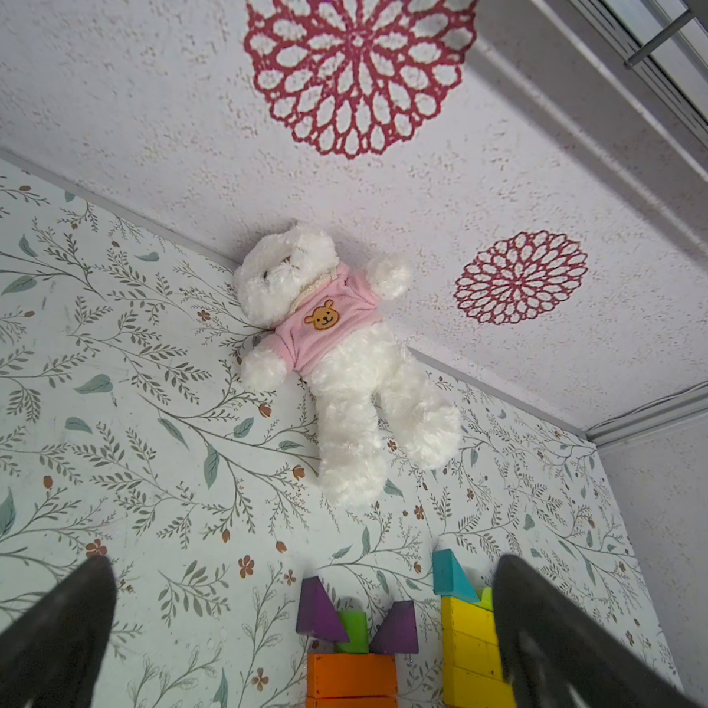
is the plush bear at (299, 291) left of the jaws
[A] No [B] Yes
[B] Yes
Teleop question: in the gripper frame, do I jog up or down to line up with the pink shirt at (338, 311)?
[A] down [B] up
[A] down
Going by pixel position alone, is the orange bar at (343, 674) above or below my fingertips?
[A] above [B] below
[B] below
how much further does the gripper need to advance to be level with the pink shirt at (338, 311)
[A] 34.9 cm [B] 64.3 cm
[A] 34.9 cm
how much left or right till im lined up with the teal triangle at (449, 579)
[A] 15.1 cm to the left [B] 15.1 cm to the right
[B] 15.1 cm to the right
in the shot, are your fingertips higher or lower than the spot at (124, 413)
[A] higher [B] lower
[B] lower
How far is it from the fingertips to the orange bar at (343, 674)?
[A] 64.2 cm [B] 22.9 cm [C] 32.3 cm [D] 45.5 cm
[C] 32.3 cm
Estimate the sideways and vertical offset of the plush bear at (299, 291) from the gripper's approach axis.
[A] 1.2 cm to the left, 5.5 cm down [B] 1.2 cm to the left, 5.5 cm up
[A] 1.2 cm to the left, 5.5 cm down
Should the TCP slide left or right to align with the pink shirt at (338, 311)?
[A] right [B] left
[A] right
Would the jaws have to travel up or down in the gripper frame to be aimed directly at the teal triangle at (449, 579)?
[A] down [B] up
[A] down
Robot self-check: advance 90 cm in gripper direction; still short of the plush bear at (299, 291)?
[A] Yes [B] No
[B] No
